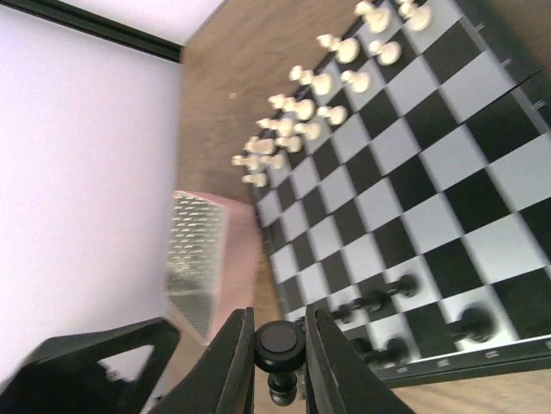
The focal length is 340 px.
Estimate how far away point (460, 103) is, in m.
0.215
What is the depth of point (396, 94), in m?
0.253
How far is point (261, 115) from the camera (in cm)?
42.9
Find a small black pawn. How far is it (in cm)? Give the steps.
Location: (475, 327)
Edges: (448, 324), (493, 324)
Apparent size = 493 - 448 = 45 px
Physical size ~ 2.5 cm
Depth = focal length * physical size / apparent size = 340 * 2.5 / 45 = 18.9 cm
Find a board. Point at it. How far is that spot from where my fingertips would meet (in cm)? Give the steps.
Where the fingertips would meet: pixel (279, 328), depth ~ 9.5 cm
Board: pixel (427, 187), depth ~ 22.9 cm
Ahead = object depth - fingertip depth = 22.9 - 9.5 = 13.4 cm
Right of the fingertips ~ 10.4 cm
Down from the fingertips ~ -4.8 cm
Straight-line distance = sqrt(ahead**2 + right**2 + down**2) = sqrt(13.4**2 + 10.4**2 + (-4.8)**2) = 17.6 cm
